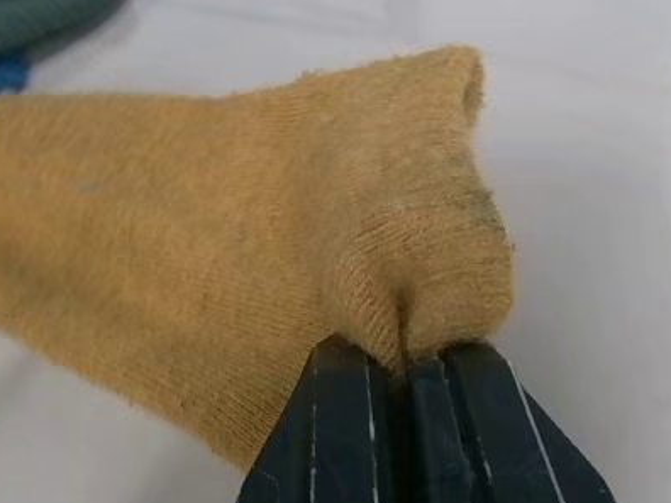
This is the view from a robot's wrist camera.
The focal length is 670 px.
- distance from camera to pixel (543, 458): 6.3 cm.
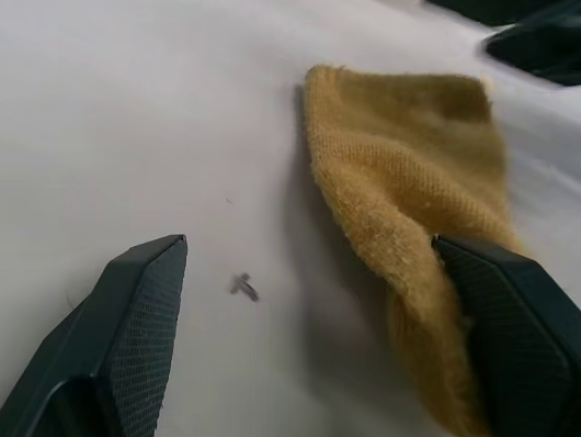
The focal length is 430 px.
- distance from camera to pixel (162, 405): 7.9 cm.
